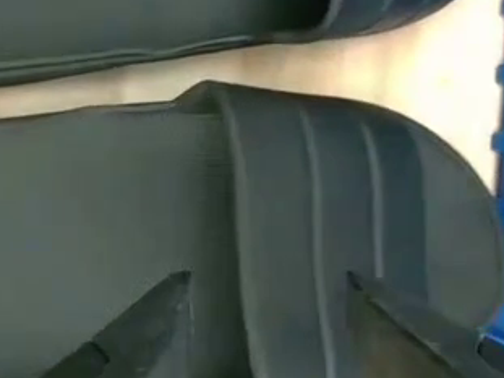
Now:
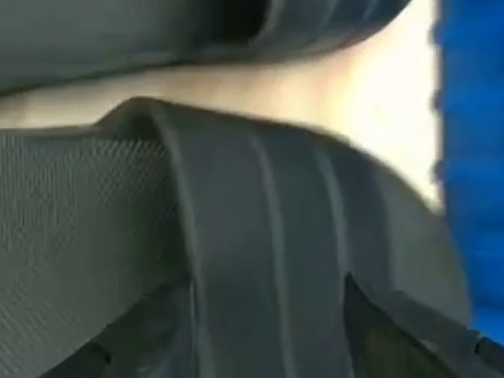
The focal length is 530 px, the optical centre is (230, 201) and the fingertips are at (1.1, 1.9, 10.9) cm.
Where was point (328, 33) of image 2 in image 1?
[387, 16]
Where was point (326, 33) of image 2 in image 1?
[385, 16]
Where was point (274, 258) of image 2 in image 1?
[314, 226]
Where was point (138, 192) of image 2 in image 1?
[204, 161]
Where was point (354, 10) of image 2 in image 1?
out of view
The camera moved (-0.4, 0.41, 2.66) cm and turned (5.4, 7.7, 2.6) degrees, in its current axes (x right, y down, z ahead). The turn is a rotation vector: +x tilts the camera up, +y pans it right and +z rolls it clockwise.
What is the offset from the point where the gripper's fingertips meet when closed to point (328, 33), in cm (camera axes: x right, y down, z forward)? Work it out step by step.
Same point in image 1: (387, 16)
Lens distortion: small
With the camera's turn undone = (387, 16) rotated by (-5.4, -7.7, -2.6) degrees = (302, 70)
Shift in y = 70 - 33 = 37 px
Pixels from centre = 70 - 201 = -131 px
Depth = (focal length * move down - pixels from centre * move ahead) / shift = (530 * 0.41 - (-131) * 2.66) / 37 = (217.3 - (-348.46)) / 37 = 565.76 / 37 = 15.3 cm
Right of the camera = (x - centre x) * depth / focal length = (328 - 230) * 15.3 / 530 = 2.8 cm
Down from the camera = (y - centre y) * depth / focal length = (33 - 201) * 15.3 / 530 = -4.8 cm
From the fingertips = (right, down, depth) - fingertips = (2.8, -4.8, 15.3) - (1.1, 1.9, 10.9) = (1.7, -6.7, 4.4) cm
Would the fingertips close on that exact spot? no
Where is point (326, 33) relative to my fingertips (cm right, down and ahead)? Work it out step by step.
Same point in image 1: (385, 16)
Lens distortion: small
With the camera's turn undone = (385, 16) rotated by (-5.4, -7.7, -2.6) degrees = (300, 70)
Shift in y = 70 - 33 = 37 px
Pixels from centre = 70 - 201 = -131 px
Depth = (focal length * move down - pixels from centre * move ahead) / shift = (530 * 0.41 - (-131) * 2.66) / 37 = (217.3 - (-348.46)) / 37 = 565.76 / 37 = 15.3 cm
Right of the camera = (x - centre x) * depth / focal length = (326 - 230) * 15.3 / 530 = 2.8 cm
Down from the camera = (y - centre y) * depth / focal length = (33 - 201) * 15.3 / 530 = -4.8 cm
From the fingertips = (right, down, depth) - fingertips = (2.8, -4.8, 15.3) - (1.1, 1.9, 10.9) = (1.7, -6.7, 4.4) cm
Would the fingertips close on that exact spot? no
